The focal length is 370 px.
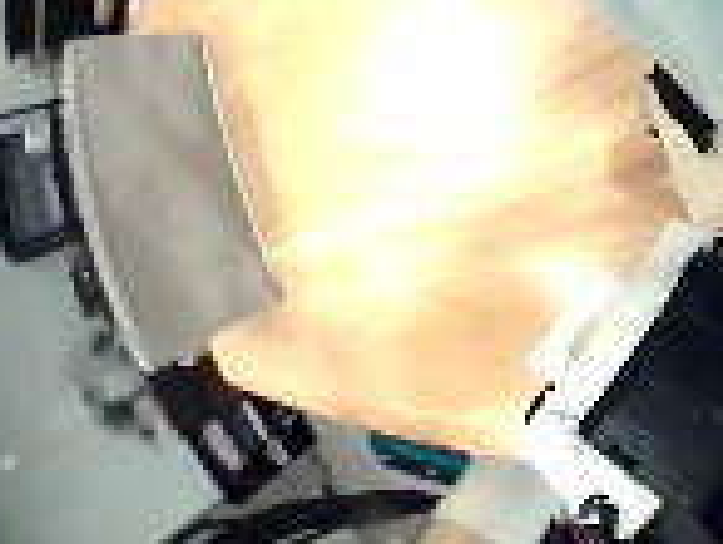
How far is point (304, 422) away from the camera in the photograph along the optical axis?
295.5cm

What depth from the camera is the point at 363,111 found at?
245mm

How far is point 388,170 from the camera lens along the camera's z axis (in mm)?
248

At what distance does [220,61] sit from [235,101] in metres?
0.056

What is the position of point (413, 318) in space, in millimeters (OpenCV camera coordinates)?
(39, 37, 289)

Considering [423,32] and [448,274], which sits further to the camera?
[448,274]

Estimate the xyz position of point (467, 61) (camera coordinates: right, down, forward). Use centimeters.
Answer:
(5.1, -11.3, 17.4)

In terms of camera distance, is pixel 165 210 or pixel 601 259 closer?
pixel 601 259

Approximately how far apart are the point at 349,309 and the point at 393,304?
0.063 meters

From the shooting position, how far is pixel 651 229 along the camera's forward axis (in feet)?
0.450

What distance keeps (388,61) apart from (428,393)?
10.30 inches

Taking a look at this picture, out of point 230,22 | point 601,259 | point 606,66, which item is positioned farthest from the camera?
point 230,22

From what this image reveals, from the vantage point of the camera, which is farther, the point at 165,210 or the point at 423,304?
the point at 165,210

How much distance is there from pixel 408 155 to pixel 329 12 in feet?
0.411

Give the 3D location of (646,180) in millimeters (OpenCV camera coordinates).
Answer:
(125, -40, 130)

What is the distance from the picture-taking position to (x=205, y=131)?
390 millimetres

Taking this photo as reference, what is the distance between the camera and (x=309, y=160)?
310mm

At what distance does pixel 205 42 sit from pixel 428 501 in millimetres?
553

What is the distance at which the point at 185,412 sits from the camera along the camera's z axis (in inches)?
92.00

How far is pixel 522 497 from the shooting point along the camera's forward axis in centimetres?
27.3

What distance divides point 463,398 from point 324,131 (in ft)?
0.774

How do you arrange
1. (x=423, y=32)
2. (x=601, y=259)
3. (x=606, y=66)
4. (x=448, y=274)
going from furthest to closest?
1. (x=448, y=274)
2. (x=423, y=32)
3. (x=601, y=259)
4. (x=606, y=66)

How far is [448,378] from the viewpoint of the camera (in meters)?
0.290
